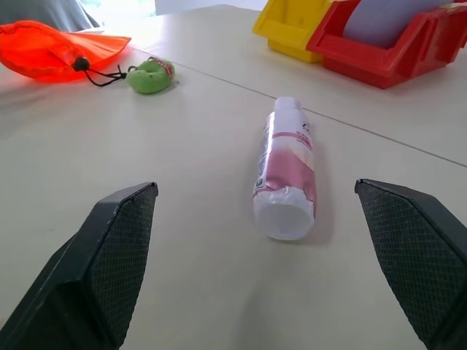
(1) depth of the tube
Use centimetres. Tell me briefly.
Solution: Roughly 16.5 centimetres from the viewpoint.
(2) To pick up the tube, how wide is it across in centimetres? Tell me briefly.
Solution: Close to 3.6 centimetres.
